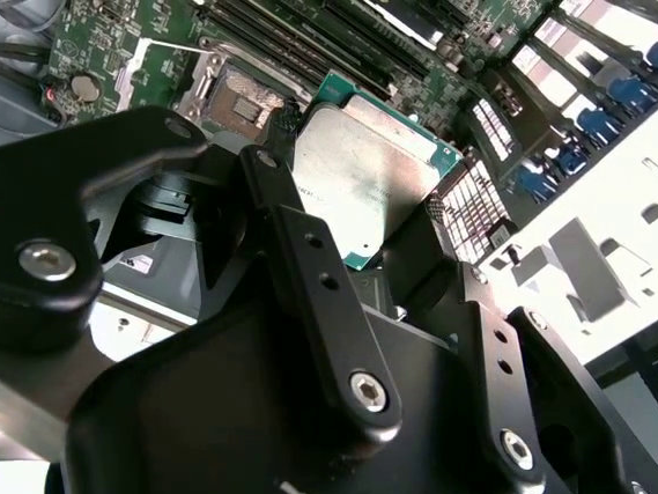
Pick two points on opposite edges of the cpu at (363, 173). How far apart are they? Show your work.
Real size ≈ 4.7 cm
Edges: (306, 121), (409, 214)
Apparent size = sqrt((409 - 306)^2 + (214 - 121)^2) = 139 px
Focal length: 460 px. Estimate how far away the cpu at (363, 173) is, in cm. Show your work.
Depth = focal length * real size / apparent size = 460 * 4.7 / 139 = 15.6 cm
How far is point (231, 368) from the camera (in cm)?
7.2
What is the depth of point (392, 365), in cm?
8.9
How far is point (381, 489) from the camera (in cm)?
6.8
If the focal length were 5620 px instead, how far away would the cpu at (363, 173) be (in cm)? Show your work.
Depth = focal length * real size / apparent size = 5620 * 4.7 / 139 = 190.0 cm
